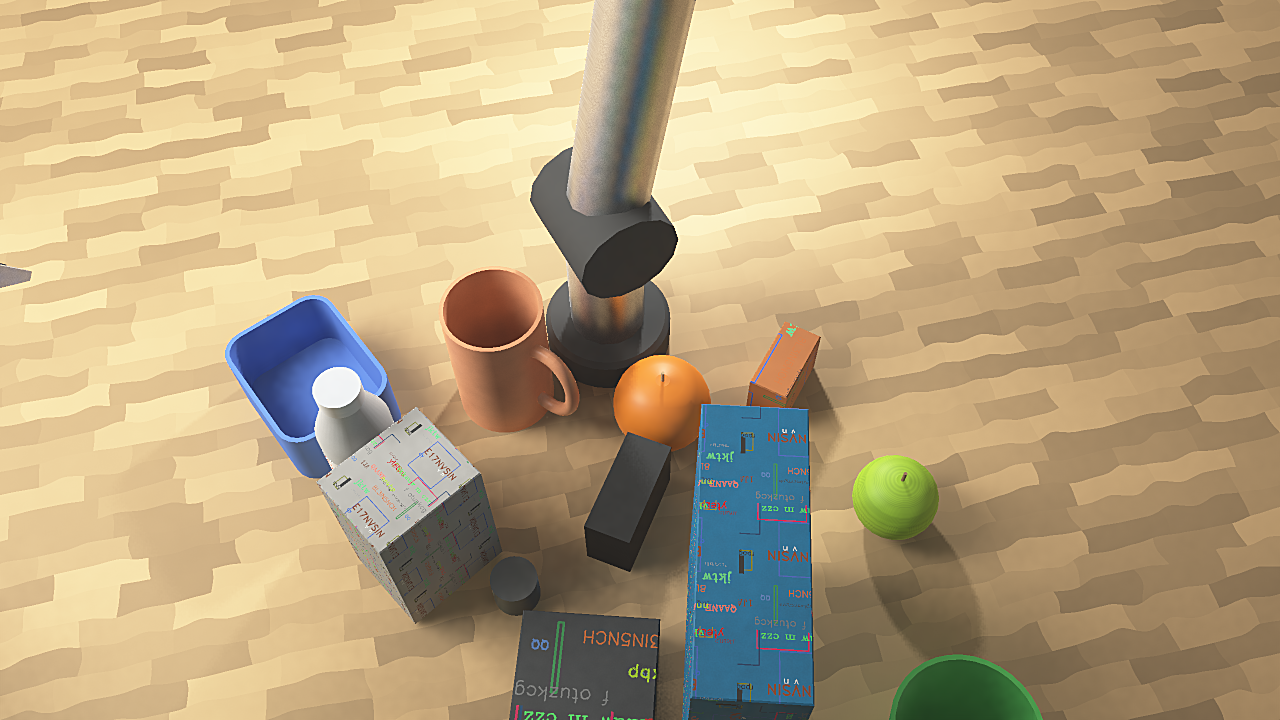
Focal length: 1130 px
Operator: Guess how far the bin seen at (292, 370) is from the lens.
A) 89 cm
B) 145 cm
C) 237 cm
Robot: A
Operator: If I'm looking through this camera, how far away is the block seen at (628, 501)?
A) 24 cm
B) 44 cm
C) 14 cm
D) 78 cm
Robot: D
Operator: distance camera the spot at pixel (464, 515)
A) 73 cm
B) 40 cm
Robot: A
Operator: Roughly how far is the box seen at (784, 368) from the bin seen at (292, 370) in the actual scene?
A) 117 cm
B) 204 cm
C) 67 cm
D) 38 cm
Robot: D
